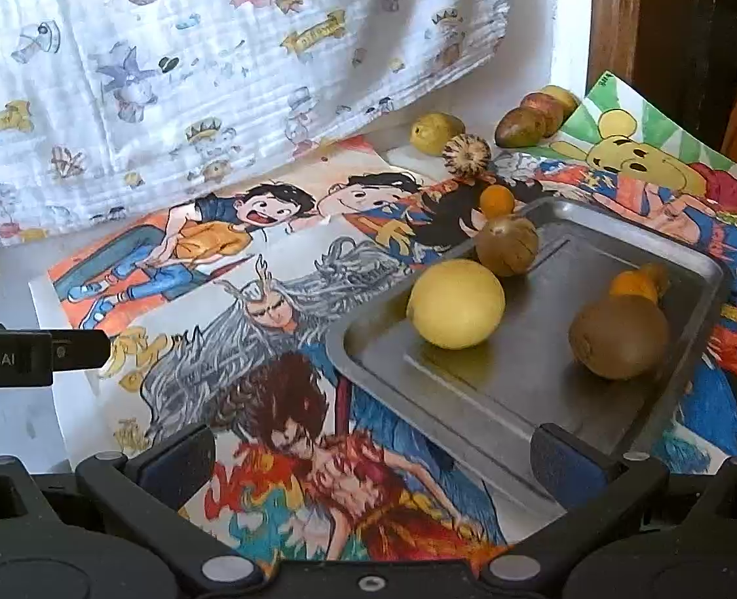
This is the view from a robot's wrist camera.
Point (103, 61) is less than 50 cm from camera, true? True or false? True
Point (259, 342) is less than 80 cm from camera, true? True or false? True
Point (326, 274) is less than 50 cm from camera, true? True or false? True
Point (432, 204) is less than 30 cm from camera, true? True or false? False
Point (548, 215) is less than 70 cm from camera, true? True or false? True
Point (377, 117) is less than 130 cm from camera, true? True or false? True
